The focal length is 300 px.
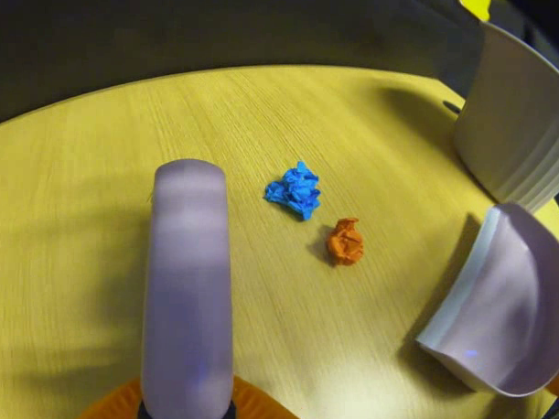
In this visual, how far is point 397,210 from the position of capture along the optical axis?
268mm

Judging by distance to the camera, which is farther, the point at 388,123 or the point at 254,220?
the point at 388,123

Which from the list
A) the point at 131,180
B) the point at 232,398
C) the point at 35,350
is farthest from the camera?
the point at 131,180

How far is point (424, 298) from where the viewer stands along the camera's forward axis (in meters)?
0.216

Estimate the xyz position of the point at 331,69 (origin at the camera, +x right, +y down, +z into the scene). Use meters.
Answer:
(0.106, -0.261, 0.438)

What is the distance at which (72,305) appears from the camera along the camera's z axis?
152 mm

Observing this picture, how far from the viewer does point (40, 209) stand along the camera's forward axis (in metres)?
0.192

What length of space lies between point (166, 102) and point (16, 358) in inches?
13.17

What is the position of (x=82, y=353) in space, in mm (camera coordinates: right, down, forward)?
(-121, 106, 135)

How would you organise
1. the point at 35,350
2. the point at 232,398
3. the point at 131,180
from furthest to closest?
the point at 131,180, the point at 35,350, the point at 232,398

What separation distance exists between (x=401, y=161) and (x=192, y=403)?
1.076 feet

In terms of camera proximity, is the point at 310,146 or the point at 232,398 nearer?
the point at 232,398

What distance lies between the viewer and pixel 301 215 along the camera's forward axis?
0.236 m

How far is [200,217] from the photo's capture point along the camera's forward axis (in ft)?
0.395

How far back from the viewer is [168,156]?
0.253 meters

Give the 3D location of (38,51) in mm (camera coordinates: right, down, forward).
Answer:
(-236, -221, 200)

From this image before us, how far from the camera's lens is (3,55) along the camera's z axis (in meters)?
0.170

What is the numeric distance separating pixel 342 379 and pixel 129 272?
0.174m

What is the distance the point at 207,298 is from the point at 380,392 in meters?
0.161

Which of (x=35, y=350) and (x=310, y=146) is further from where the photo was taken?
(x=310, y=146)

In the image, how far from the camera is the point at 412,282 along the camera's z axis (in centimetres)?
22.3

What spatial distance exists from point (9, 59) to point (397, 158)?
0.458 meters

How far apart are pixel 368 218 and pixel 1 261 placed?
0.320 meters
